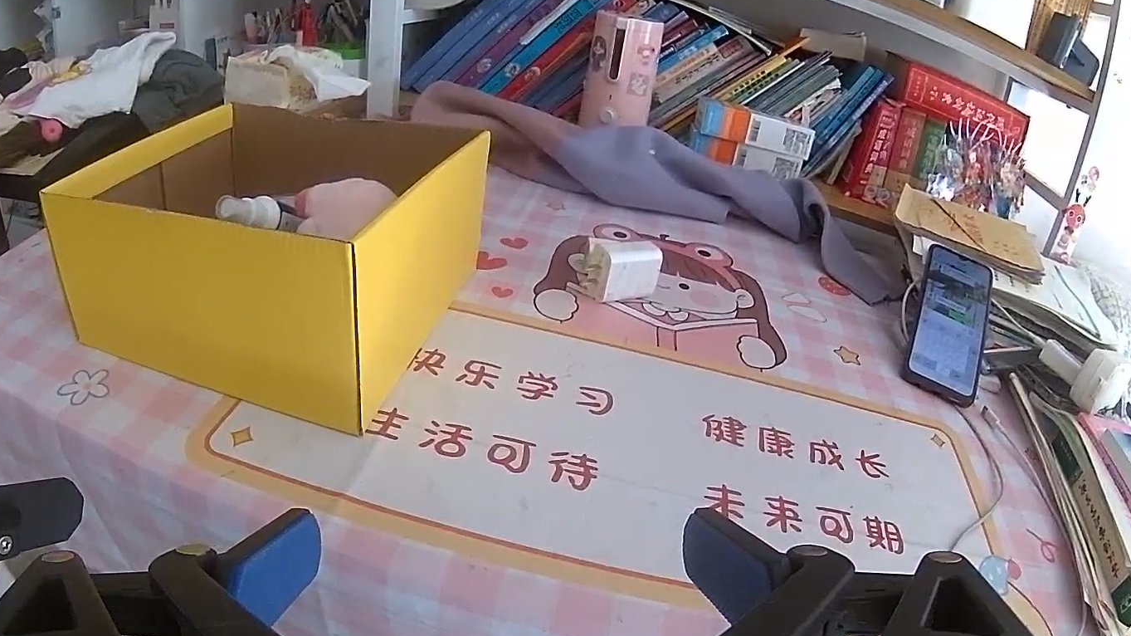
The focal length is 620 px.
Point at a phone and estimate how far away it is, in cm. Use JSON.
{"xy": [950, 322], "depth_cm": 45.2}
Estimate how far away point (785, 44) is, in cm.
67.8
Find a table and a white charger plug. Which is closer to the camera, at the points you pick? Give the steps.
Table: pixel (602, 613), depth: about 26.8 cm
White charger plug: pixel (622, 268), depth: about 46.6 cm
Comparison: 26.8 < 46.6
Answer: table
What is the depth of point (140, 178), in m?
0.391
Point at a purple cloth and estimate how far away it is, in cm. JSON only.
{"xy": [651, 164], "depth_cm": 63.4}
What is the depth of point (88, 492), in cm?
33.7
